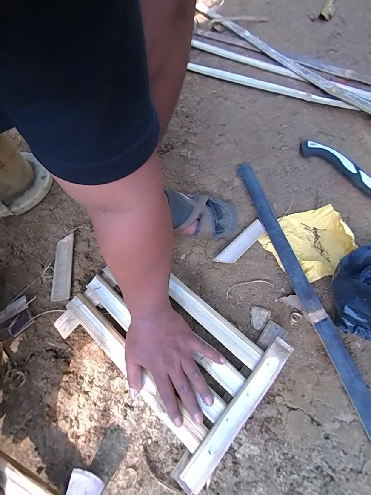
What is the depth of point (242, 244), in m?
0.490
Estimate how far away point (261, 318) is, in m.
0.440
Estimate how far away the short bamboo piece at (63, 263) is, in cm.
50.6
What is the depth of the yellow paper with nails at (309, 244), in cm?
48.9
